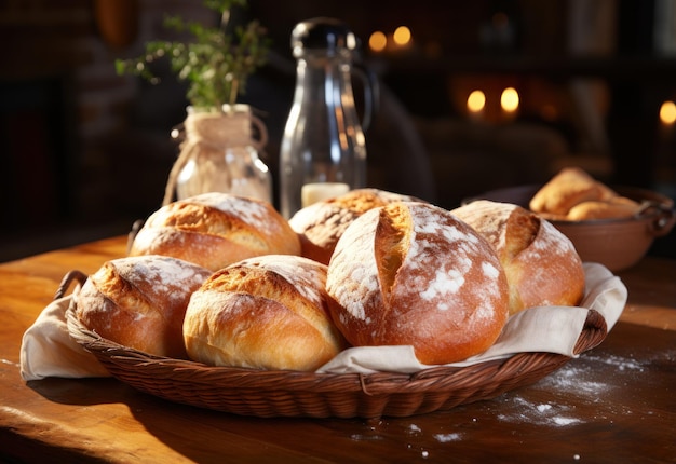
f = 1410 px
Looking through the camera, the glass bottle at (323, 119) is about 146 centimetres away.
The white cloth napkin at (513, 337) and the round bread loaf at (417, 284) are 8 centimetres apart.
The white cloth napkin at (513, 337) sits 101 centimetres from the camera.
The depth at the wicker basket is 96 centimetres.
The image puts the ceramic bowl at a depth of 132 centimetres.
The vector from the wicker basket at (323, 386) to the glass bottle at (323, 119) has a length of 55 centimetres.
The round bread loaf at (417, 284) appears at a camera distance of 99 centimetres.
